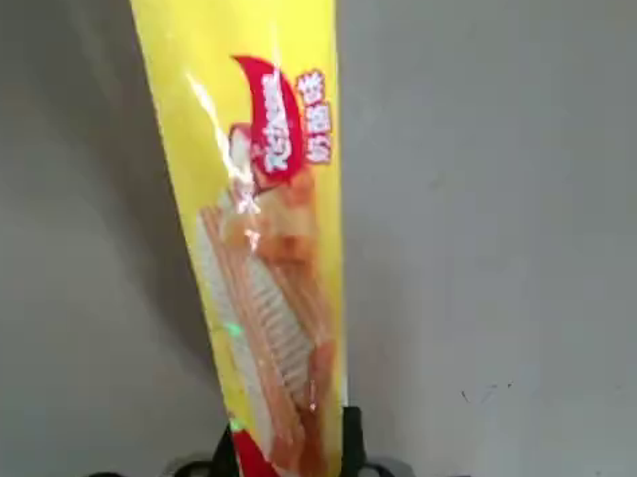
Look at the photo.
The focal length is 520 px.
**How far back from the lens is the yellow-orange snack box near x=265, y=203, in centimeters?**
around 8 cm

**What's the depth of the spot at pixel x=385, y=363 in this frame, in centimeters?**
around 27 cm

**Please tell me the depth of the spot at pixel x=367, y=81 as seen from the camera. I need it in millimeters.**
around 189 mm

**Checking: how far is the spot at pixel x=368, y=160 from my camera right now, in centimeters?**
around 21 cm

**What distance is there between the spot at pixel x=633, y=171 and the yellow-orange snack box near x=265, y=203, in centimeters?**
around 21 cm

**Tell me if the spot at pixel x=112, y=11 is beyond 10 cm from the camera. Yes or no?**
yes

